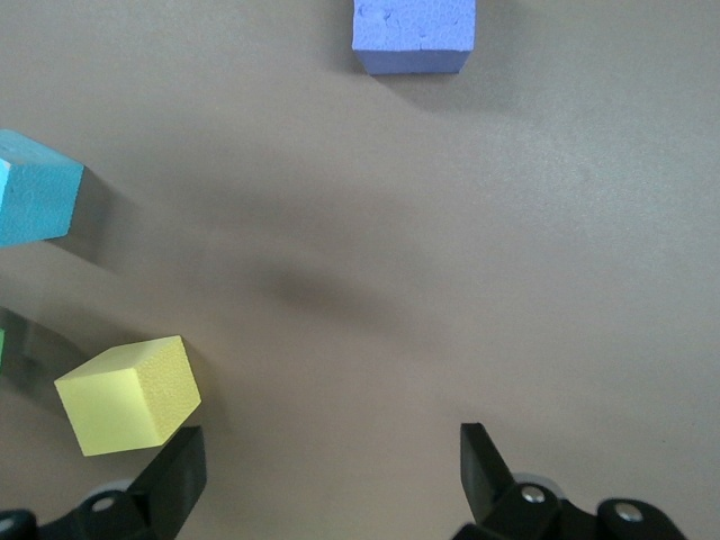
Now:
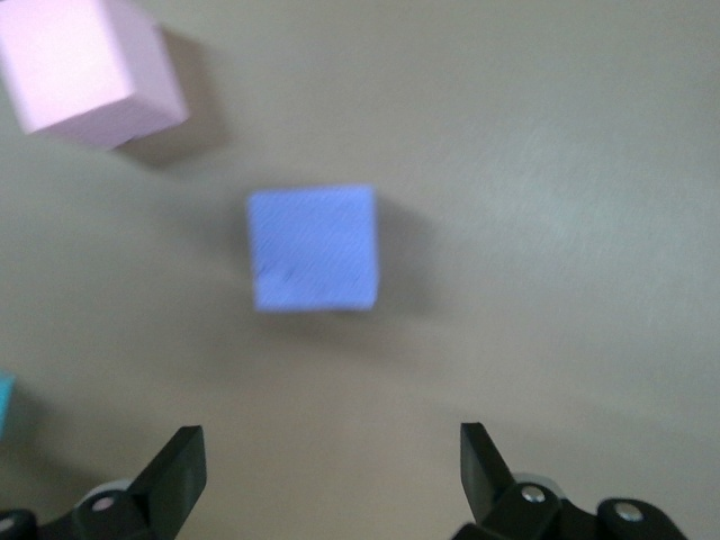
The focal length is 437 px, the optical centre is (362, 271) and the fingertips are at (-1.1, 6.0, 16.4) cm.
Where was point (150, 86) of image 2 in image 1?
out of view
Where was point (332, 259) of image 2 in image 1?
out of view
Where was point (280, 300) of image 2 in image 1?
[374, 45]
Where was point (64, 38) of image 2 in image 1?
out of view
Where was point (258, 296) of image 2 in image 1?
[354, 39]
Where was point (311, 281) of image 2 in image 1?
[408, 24]
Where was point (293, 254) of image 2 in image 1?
out of view
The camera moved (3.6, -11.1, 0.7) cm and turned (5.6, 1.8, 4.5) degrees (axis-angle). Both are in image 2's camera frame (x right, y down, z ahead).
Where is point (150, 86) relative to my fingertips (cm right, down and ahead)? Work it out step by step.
Same point in image 1: out of view, so can't triangulate
Depth by eye: about 23.6 cm
Right of the camera: about -11.6 cm
Down from the camera: about -10.2 cm
Offset = (right, down, depth) - fingertips = (-11.6, -10.2, 23.6) - (-1.1, 6.0, 16.4) = (-10.5, -16.2, 7.2) cm
If I closed now, would that point be between the fingertips? no
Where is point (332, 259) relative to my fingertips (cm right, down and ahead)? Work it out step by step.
Same point in image 1: out of view, so can't triangulate
Depth by eye: about 21.7 cm
Right of the camera = (x - centre x) * depth / focal length = (332 - 362) * 21.7 / 437 = -1.5 cm
Down from the camera = (y - centre y) * depth / focal length = (259 - 271) * 21.7 / 437 = -0.6 cm
Offset = (right, down, depth) - fingertips = (-1.5, -0.6, 21.7) - (-1.1, 6.0, 16.4) = (-0.4, -6.6, 5.3) cm
If I closed now, would that point be between the fingertips? no
